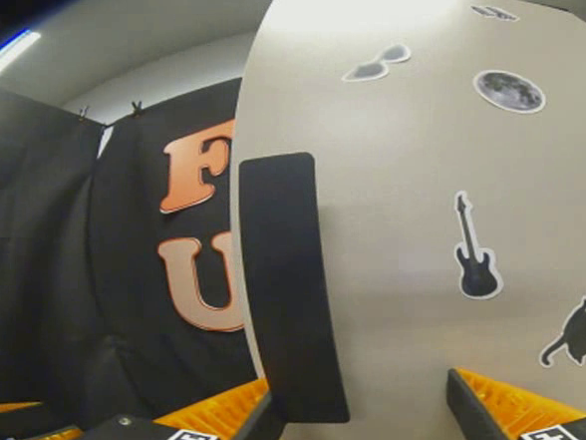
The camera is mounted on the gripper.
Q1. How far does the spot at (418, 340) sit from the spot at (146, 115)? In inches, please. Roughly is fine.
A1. It's about 48 inches.

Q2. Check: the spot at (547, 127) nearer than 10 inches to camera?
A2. Yes.

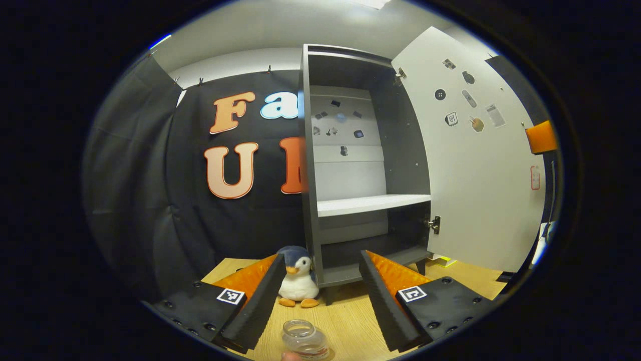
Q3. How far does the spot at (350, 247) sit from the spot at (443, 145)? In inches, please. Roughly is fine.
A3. It's about 19 inches.

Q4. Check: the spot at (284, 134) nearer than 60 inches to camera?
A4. Yes.

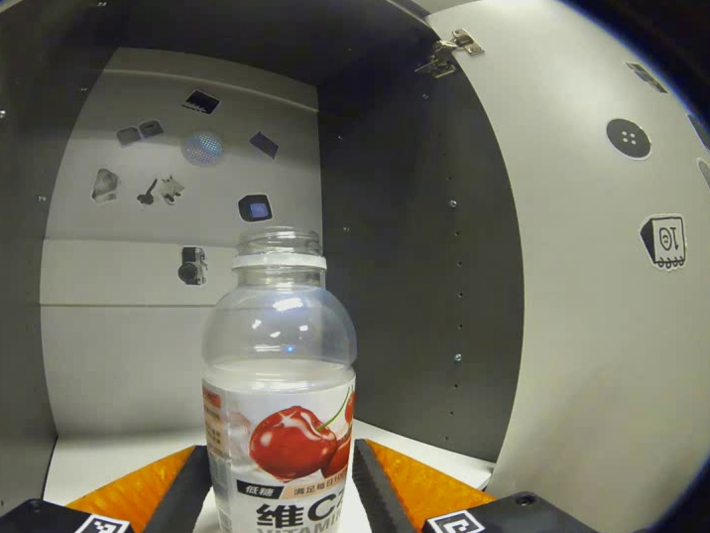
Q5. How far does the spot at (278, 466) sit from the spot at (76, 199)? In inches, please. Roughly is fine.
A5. It's about 14 inches.

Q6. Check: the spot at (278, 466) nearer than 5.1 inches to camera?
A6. Yes.

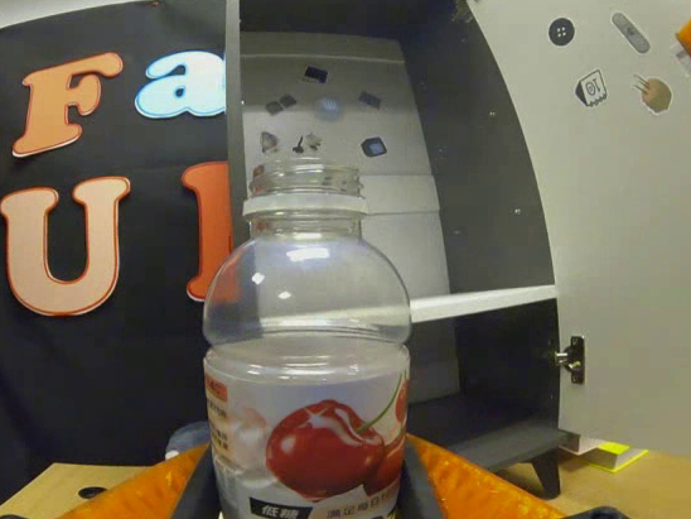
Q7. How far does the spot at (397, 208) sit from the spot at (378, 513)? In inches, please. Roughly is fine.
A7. It's about 24 inches.

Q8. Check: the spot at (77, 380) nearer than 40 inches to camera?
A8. Yes.

